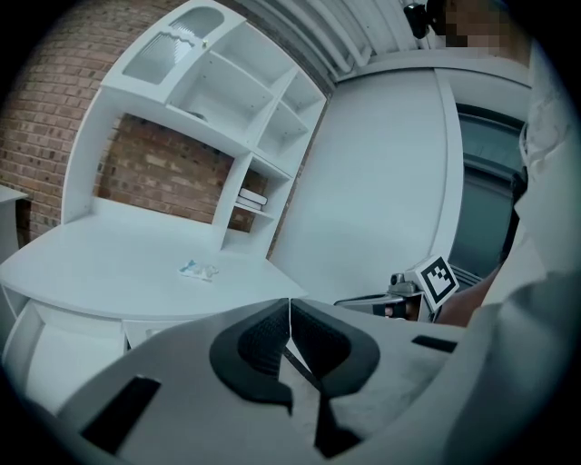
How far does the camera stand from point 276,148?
87.0 cm

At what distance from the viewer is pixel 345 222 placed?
884 mm

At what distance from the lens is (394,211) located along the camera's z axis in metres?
0.70

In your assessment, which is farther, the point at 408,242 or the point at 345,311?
the point at 408,242

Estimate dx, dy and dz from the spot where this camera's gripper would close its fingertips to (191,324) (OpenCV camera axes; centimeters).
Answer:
(-6.4, -0.1, -5.1)

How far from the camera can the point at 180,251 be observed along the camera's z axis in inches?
18.32

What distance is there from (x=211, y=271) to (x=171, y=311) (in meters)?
0.21

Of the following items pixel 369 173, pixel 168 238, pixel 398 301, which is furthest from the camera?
pixel 369 173

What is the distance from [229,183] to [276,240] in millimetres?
683

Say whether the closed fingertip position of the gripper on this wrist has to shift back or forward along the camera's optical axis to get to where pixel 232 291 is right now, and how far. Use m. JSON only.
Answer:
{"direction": "forward", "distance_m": 0.277}

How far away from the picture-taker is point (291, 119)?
665 mm

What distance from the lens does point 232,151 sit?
2.053ft

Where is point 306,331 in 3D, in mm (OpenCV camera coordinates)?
(12, 70, 83)

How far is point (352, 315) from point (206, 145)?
955 mm

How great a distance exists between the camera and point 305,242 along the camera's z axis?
1.06 metres

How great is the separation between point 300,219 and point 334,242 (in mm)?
343

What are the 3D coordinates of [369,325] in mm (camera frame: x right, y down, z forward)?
(45, 52, 61)

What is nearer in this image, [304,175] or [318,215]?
[318,215]

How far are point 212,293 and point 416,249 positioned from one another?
3.132 ft

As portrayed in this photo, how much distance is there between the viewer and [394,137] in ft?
2.33

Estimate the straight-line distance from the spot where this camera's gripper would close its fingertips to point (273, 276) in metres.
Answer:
0.53

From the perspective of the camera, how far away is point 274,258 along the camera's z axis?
4.037ft

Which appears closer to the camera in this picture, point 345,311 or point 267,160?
point 345,311

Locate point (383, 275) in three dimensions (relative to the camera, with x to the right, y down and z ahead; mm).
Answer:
(549, 254, 687)

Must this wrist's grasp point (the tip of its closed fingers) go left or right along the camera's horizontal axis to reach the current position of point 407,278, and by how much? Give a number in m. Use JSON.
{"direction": "right", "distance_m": 0.183}

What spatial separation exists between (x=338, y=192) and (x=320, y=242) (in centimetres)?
38.0

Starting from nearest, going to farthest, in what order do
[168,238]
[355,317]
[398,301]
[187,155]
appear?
1. [355,317]
2. [398,301]
3. [168,238]
4. [187,155]
